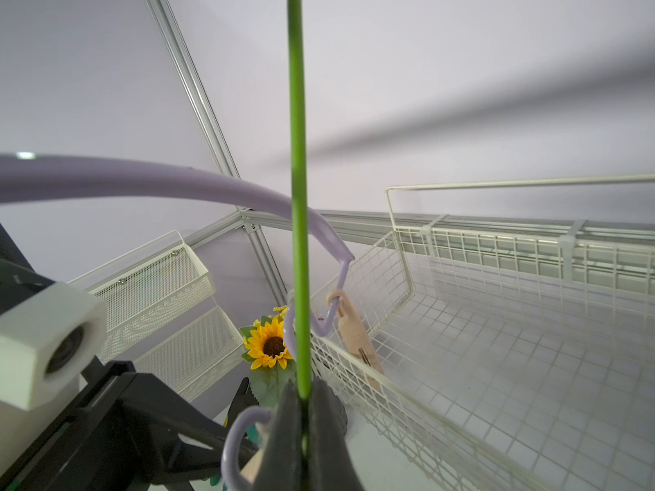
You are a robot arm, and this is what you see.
(1) how far away is the point at (220, 104) from the camera in this shot
Solution: 55.9 cm
(2) Please tell me the depth of the point at (204, 237) as seen from the camera.
Solution: 64.0 cm
(3) depth of the point at (178, 28)
Solution: 53.9 cm
(4) Which of the point at (398, 112) and the point at (212, 102) is at the front, depth-wise?
Solution: the point at (398, 112)
(5) What distance is the point at (336, 24) from the camera at?
Solution: 27.3 cm
